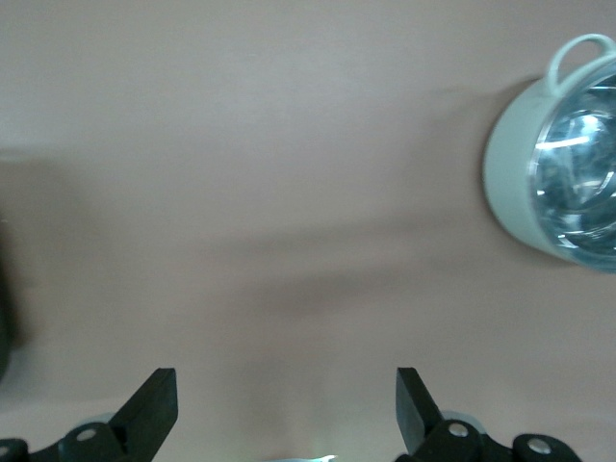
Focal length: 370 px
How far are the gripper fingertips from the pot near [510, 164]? That's about 397 millimeters.
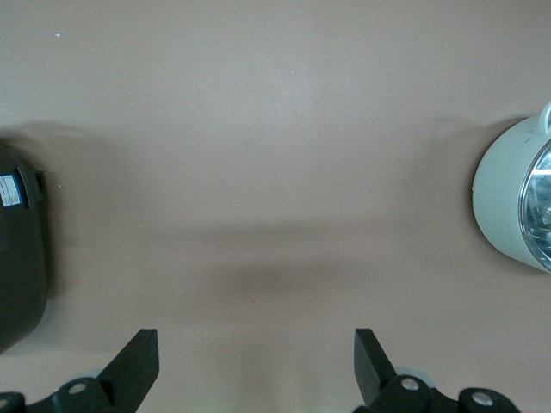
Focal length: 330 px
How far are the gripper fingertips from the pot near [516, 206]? That's about 440 millimeters.
